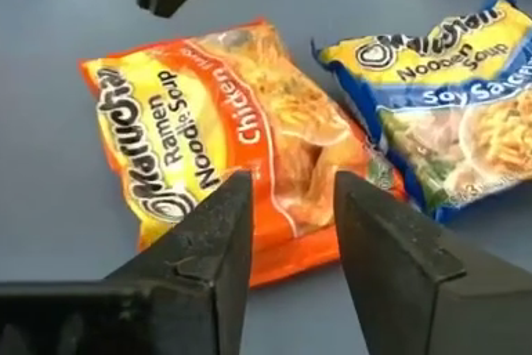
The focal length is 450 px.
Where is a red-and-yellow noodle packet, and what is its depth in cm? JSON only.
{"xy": [212, 109], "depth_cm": 19.3}
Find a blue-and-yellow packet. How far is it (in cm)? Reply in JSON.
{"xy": [488, 108], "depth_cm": 19.7}
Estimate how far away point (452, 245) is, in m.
0.068
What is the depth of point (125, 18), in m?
0.310
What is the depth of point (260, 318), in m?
0.165
